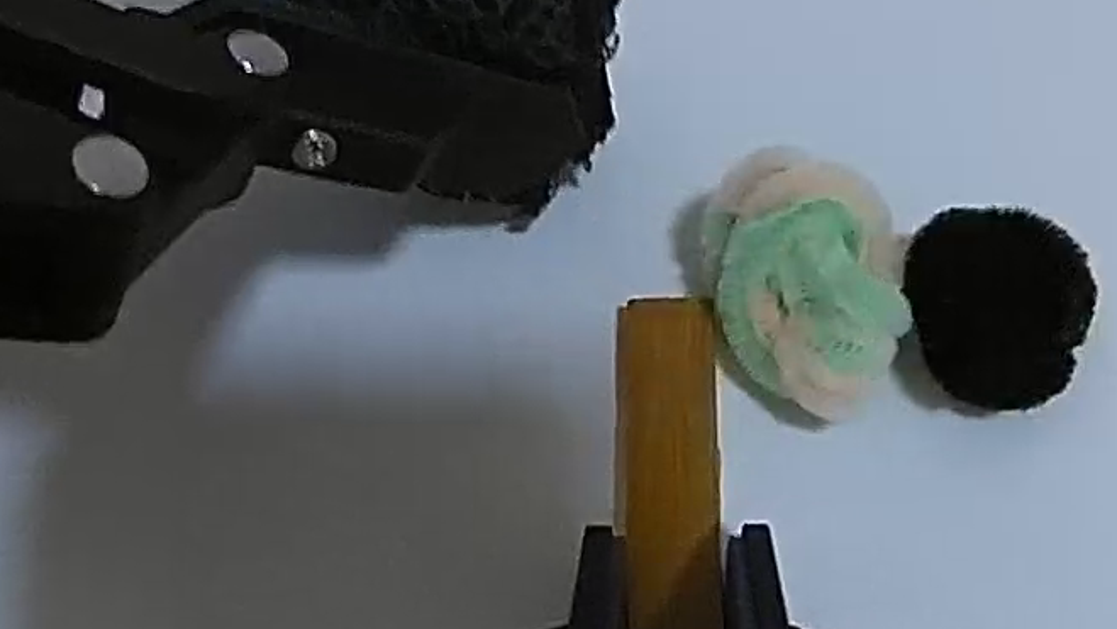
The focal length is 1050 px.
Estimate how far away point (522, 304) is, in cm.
15.3
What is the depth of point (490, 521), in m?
0.14
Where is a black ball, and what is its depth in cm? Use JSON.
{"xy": [1000, 289], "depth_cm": 13.1}
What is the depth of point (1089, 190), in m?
0.16
